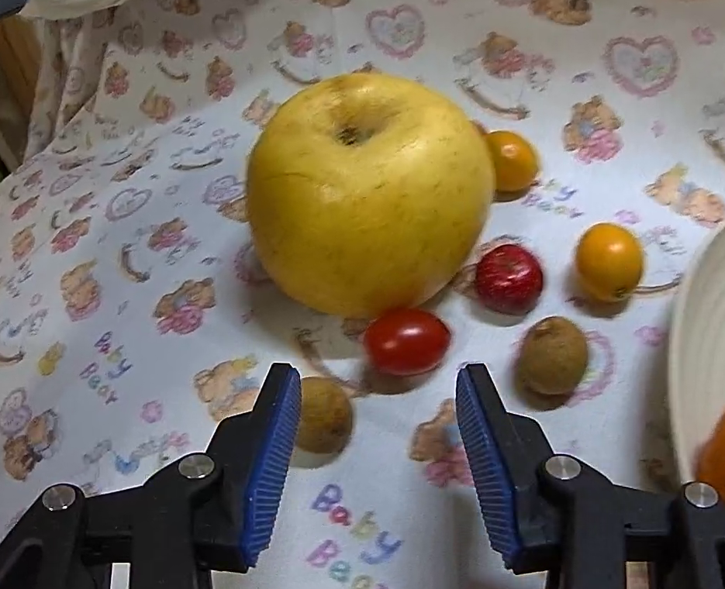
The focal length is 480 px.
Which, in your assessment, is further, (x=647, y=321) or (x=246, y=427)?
(x=647, y=321)

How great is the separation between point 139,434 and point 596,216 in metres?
0.211

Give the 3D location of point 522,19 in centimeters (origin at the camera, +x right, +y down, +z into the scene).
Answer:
(7.7, -13.1, 19.2)

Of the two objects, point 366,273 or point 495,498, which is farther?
point 366,273

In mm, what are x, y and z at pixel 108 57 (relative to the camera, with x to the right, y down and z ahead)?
(-243, -218, 363)

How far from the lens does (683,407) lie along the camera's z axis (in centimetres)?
11.1

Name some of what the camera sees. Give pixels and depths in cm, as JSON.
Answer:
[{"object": "big yellow apple", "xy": [370, 194], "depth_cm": 13.1}, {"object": "cherry tomato", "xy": [406, 341], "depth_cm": 14.8}]

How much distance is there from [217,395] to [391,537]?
0.083m

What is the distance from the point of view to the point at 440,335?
5.94 inches

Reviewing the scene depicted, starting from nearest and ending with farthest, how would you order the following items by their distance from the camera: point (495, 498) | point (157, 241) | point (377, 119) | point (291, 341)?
point (495, 498) → point (377, 119) → point (291, 341) → point (157, 241)

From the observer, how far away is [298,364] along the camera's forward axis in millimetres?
173

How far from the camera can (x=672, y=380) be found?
108 mm

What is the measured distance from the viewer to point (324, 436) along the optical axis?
0.138m

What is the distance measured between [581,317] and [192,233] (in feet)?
0.627

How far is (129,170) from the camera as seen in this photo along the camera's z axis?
1.014ft

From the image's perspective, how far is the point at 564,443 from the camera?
0.437ft

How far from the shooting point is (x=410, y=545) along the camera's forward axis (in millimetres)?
124

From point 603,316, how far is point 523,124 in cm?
11.8
